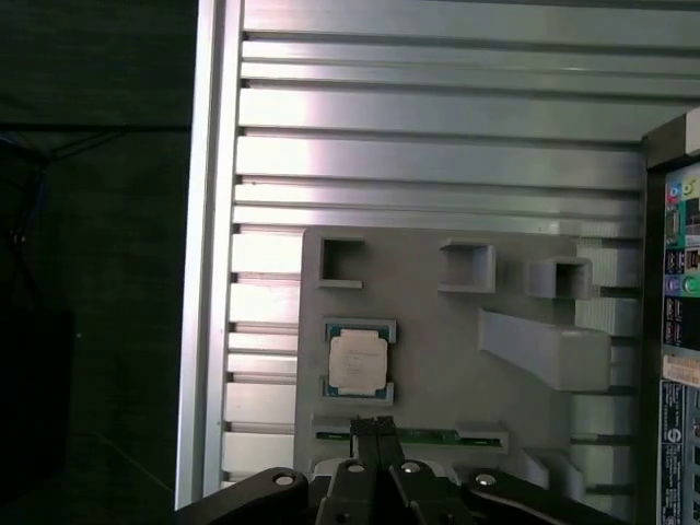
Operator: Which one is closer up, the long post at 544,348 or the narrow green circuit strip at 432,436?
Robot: The long post.
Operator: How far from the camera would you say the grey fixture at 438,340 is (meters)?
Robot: Approx. 0.341 meters.
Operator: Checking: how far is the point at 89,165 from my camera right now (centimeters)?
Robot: Approx. 121.0 centimeters.
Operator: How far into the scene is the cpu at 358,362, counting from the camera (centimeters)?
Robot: Approx. 32.8 centimeters.
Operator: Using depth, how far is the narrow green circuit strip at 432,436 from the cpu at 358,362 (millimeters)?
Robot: Approx. 79 millimeters.
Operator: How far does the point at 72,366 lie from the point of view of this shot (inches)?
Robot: Approx. 46.8 inches.
